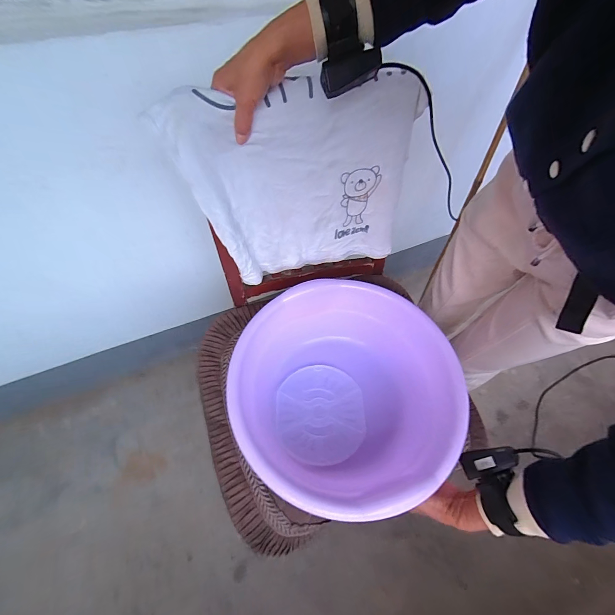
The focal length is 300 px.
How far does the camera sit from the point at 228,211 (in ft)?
1.55

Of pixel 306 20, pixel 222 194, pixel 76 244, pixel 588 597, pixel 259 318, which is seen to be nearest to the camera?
pixel 306 20

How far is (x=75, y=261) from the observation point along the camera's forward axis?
618mm

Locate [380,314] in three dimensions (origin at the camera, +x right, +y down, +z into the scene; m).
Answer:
(0.134, 0.013, 0.553)

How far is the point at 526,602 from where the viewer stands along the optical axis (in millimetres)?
766

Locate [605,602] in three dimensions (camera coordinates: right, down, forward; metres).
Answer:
(0.761, 0.755, 0.770)

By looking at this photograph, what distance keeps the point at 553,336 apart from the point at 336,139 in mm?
460

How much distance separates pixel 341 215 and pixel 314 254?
0.10m

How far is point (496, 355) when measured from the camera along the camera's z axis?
22.10 inches

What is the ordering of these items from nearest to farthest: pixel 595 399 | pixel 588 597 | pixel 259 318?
pixel 259 318 → pixel 588 597 → pixel 595 399

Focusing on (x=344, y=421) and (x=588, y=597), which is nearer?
(x=344, y=421)

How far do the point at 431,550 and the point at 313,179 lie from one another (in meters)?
0.98

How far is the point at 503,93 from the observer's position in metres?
0.72

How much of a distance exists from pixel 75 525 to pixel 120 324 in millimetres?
581

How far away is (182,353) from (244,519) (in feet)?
2.12

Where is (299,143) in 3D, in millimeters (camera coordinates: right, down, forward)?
(-11, -238, 436)

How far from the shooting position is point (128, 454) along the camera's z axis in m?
0.93

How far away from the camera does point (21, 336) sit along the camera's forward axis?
0.72 m

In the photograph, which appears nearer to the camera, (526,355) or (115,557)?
(526,355)

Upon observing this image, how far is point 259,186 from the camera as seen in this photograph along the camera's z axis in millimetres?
465

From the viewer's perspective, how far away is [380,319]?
55.8 centimetres

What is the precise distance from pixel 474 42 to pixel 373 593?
4.256ft
